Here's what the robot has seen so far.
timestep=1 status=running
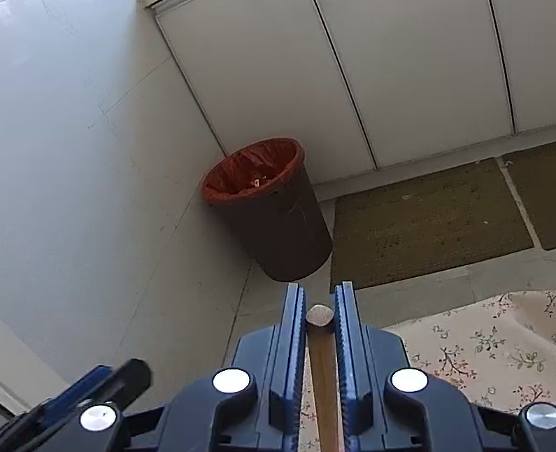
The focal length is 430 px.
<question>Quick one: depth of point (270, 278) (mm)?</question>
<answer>1164</answer>
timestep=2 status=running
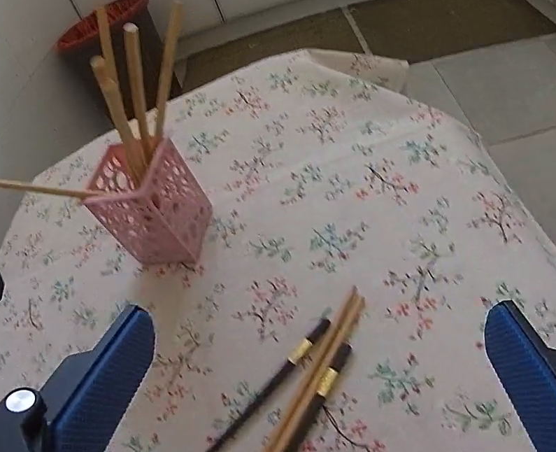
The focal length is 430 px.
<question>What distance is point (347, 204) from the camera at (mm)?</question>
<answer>377</answer>
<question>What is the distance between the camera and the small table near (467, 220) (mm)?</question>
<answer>324</answer>
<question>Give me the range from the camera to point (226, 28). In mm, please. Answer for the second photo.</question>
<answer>1187</answer>
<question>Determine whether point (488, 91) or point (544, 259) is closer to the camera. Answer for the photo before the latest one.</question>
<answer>point (544, 259)</answer>
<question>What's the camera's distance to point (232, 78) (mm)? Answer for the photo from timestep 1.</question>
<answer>1074</answer>
